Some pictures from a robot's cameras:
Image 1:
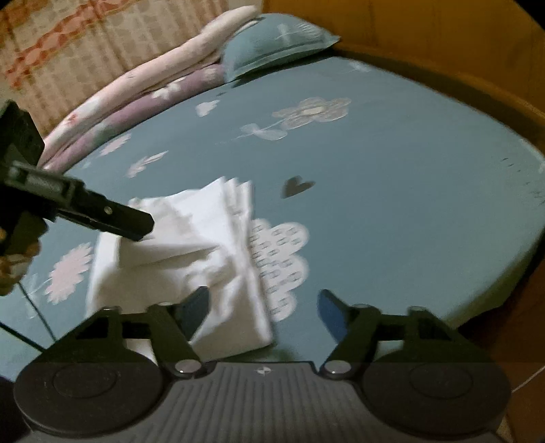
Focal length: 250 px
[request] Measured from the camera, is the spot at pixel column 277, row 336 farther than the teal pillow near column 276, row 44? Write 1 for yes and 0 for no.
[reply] 0
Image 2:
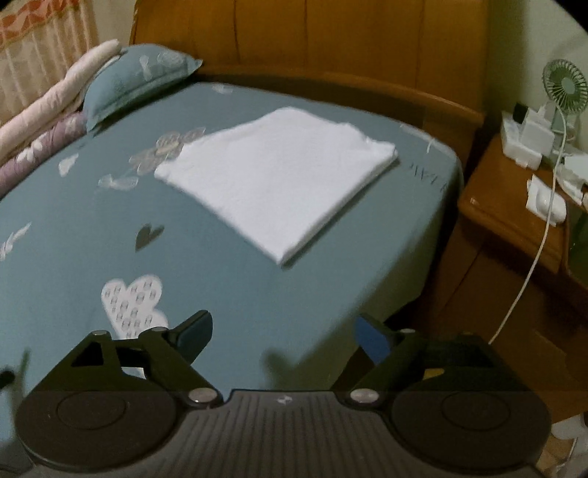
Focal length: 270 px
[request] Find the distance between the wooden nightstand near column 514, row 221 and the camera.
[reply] It's about 23.2 centimetres away.
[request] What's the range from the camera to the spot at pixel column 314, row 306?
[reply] It's about 23.4 centimetres away.
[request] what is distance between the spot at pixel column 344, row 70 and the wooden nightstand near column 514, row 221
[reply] About 43.6 centimetres apart.
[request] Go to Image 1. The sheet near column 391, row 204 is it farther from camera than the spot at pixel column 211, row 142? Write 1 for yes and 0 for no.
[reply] 0
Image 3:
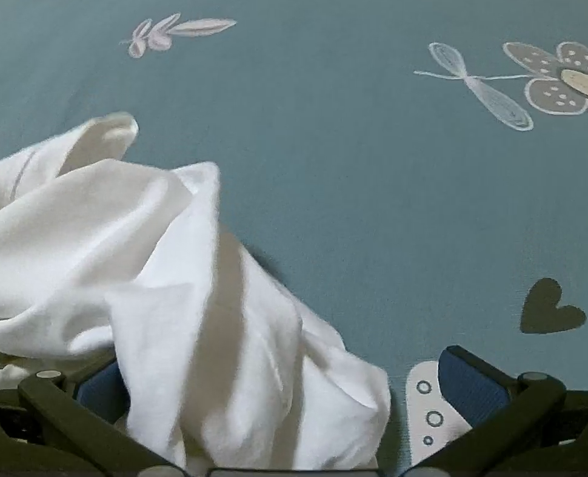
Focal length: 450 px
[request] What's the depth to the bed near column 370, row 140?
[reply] That's 29.9 centimetres.
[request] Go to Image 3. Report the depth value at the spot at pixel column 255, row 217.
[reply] Its depth is about 26.9 centimetres.
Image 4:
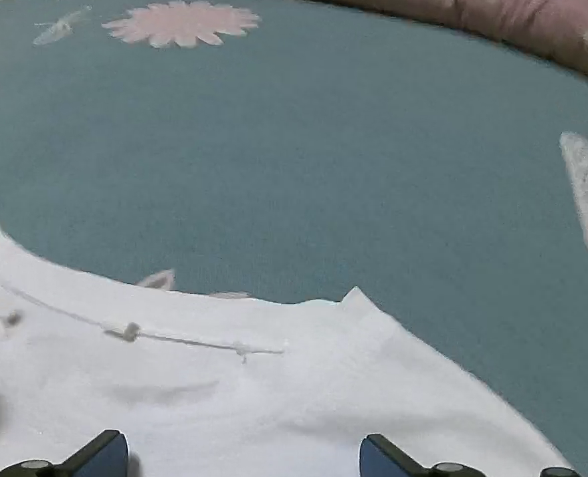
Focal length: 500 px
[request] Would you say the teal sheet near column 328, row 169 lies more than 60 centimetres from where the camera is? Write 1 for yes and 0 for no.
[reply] 0
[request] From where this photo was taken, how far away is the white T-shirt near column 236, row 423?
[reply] Close to 15.4 centimetres.
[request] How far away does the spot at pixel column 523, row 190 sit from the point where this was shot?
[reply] Somewhere near 27.9 centimetres.
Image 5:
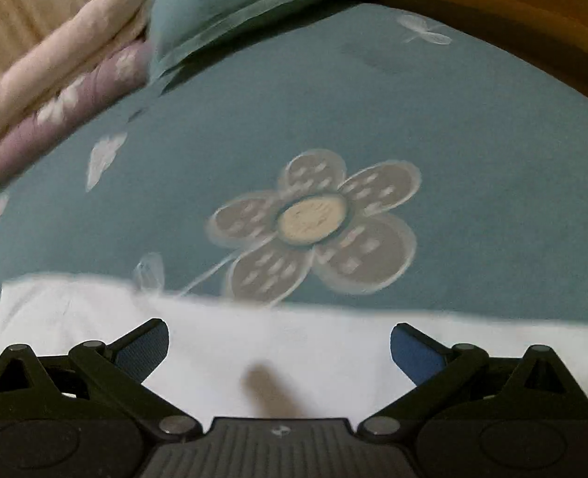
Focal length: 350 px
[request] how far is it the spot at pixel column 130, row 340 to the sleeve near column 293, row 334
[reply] They're about 10.0 centimetres apart.
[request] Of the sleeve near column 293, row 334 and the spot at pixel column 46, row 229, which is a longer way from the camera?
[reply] It would be the spot at pixel column 46, row 229.
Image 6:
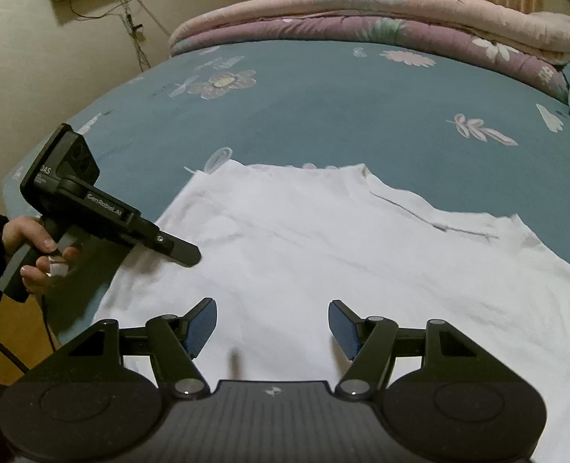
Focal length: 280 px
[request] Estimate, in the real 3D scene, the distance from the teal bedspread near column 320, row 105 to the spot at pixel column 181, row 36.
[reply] Estimated: 118.9 centimetres.
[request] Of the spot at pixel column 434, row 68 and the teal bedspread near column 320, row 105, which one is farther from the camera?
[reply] It would be the spot at pixel column 434, row 68.
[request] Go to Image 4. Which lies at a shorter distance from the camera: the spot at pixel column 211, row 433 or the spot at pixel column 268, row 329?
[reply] The spot at pixel column 211, row 433 sits closer.
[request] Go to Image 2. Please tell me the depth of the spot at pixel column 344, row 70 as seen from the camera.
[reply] It's 46.6 centimetres away.
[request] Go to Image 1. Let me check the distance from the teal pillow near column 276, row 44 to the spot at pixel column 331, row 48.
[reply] roughly 22.8 centimetres
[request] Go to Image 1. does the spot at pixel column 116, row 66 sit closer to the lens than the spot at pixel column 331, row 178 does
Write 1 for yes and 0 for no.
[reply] 0
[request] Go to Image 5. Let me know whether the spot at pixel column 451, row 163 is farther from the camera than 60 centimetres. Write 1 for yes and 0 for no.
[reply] 0
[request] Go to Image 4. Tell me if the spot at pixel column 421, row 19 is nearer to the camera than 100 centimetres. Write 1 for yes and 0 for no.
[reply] 1
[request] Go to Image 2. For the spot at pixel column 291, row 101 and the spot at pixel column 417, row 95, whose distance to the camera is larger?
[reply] The spot at pixel column 291, row 101 is deeper.
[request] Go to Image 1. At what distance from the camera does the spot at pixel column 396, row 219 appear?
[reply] Looks like 25.4 centimetres.
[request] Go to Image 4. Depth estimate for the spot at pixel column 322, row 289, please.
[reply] Roughly 20.8 centimetres from the viewpoint.
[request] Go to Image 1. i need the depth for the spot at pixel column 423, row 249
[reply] I'd estimate 22.1 centimetres.
